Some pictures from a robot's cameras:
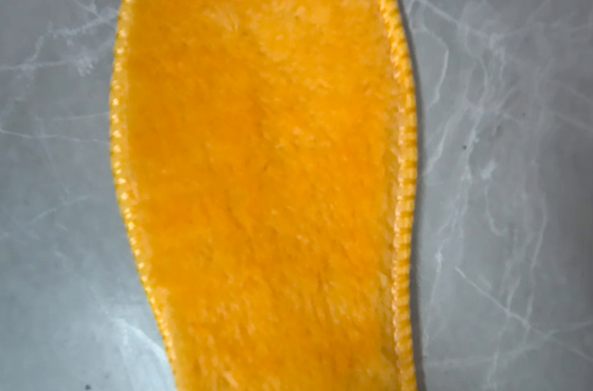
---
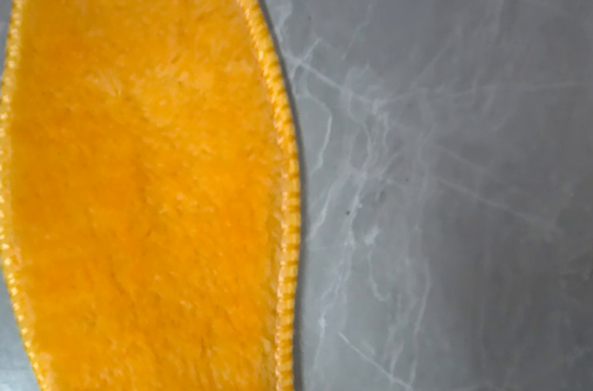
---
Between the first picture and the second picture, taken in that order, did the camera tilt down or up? Up
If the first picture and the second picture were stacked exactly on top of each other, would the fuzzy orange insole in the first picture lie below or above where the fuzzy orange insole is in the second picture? Above
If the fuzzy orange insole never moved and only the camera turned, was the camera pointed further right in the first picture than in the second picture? No
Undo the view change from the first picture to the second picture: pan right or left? Left
